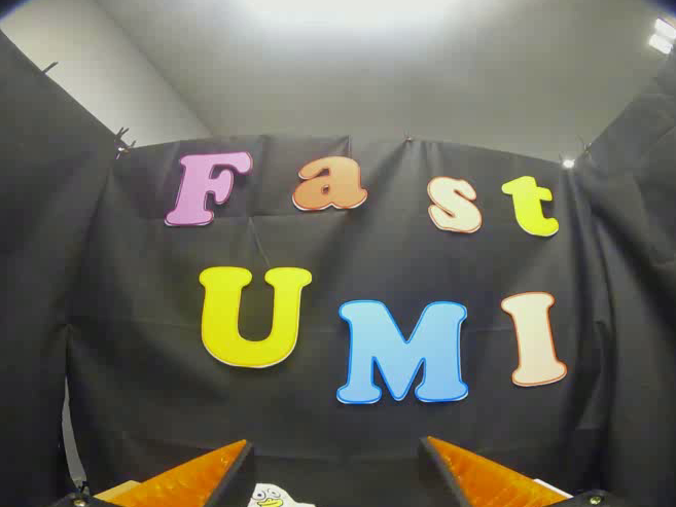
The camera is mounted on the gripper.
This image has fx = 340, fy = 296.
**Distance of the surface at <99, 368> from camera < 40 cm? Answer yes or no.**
no

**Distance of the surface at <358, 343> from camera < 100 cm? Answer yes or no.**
yes

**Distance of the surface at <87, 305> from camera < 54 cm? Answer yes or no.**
no

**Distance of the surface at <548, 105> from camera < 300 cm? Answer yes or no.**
yes

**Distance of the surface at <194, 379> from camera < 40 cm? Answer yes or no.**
no

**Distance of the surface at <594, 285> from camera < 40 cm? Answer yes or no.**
no

